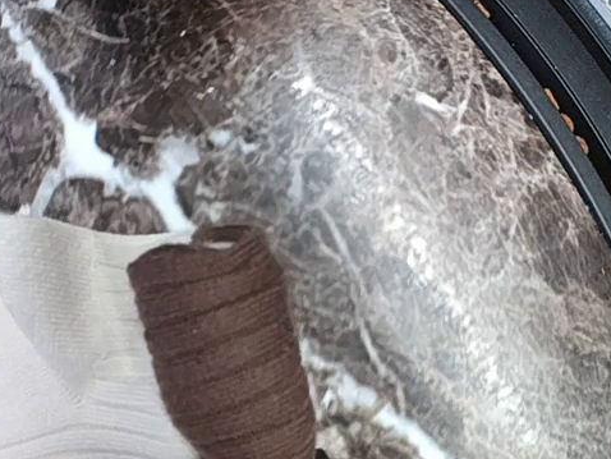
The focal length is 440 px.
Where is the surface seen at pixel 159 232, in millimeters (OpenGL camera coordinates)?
(-36, -1, -103)

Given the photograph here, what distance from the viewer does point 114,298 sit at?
0.10 meters

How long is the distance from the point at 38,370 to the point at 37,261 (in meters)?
0.03

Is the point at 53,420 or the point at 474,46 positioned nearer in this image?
the point at 53,420

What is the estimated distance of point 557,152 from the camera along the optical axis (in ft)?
0.37

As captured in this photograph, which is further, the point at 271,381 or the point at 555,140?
the point at 555,140

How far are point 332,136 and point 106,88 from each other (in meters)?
0.06

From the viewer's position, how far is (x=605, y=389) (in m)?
0.10

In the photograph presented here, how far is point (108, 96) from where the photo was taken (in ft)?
0.35

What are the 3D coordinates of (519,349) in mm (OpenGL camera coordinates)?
(57, -31, -104)

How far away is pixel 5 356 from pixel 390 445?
0.330ft

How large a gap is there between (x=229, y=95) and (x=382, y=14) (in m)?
0.05

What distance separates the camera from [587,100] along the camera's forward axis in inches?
4.60

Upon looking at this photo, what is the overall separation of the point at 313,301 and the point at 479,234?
0.152 ft

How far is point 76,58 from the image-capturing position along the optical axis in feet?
0.36

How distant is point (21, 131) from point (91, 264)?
4.7cm

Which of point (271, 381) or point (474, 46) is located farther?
point (474, 46)

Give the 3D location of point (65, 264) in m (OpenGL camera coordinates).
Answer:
(-0.059, -0.009, -0.097)

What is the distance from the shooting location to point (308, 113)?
0.11 meters

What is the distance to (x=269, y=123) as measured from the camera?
109 millimetres

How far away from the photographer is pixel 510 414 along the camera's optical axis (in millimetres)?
101
